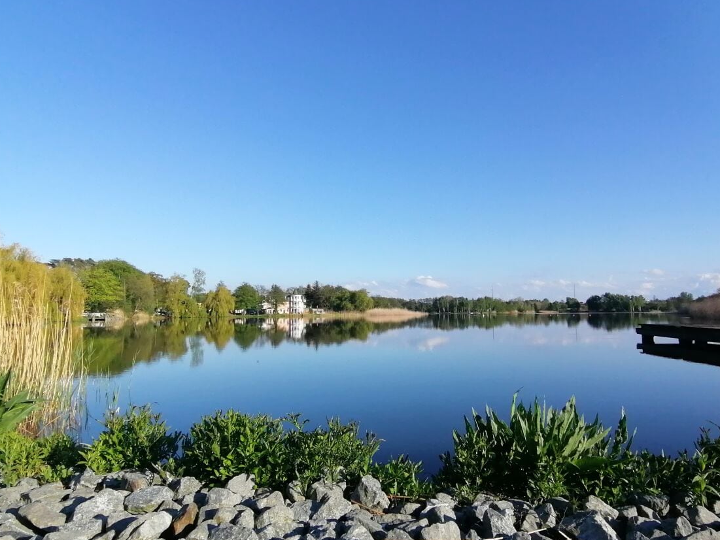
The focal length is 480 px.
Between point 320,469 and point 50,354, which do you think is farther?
point 50,354

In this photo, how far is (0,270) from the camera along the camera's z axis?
8919 mm

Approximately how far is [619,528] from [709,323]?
2867 cm

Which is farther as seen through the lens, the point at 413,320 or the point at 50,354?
the point at 413,320

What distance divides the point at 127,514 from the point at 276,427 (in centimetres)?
125

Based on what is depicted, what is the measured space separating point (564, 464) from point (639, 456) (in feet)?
2.70

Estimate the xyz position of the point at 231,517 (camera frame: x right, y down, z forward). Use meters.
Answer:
(-0.77, 1.48, 2.92)

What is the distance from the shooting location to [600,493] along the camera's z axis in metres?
3.33

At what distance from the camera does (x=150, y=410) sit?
457 centimetres

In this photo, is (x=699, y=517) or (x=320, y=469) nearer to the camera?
(x=699, y=517)

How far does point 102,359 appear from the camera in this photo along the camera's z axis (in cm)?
1598

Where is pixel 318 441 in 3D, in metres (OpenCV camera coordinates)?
(-0.31, 1.31, 3.70)

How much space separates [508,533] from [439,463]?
8.43 ft

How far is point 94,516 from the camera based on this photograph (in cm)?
299

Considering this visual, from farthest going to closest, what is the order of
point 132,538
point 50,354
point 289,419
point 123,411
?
point 50,354
point 123,411
point 289,419
point 132,538

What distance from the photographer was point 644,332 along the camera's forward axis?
750 inches

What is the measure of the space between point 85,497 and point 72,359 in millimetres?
8440

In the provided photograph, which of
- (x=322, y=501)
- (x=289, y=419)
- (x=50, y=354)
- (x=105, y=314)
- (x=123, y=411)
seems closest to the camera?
(x=322, y=501)

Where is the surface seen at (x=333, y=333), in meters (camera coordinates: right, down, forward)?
(-1.76, 4.20, 32.08)

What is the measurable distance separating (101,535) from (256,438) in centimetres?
118

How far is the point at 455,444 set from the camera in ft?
13.1

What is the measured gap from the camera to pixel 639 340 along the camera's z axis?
23.9 metres

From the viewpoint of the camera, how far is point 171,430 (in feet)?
23.0
